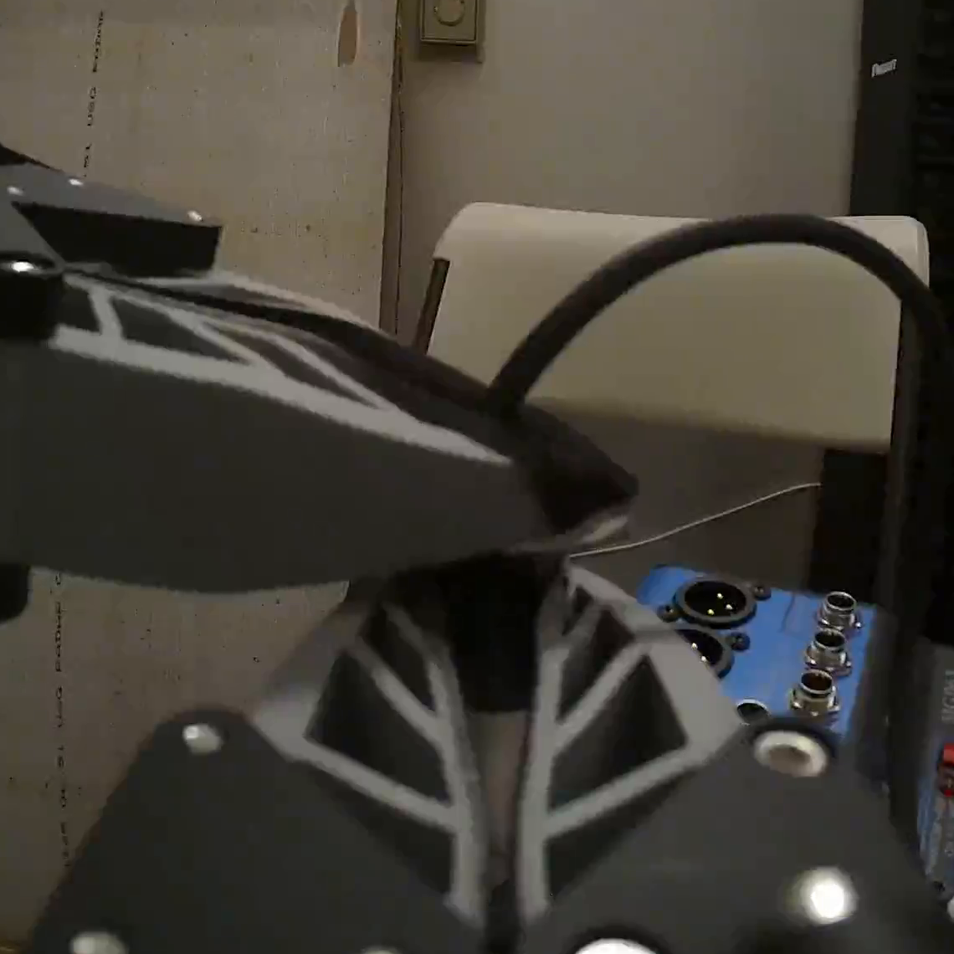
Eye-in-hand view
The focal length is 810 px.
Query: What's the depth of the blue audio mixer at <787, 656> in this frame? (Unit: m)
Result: 0.20 m
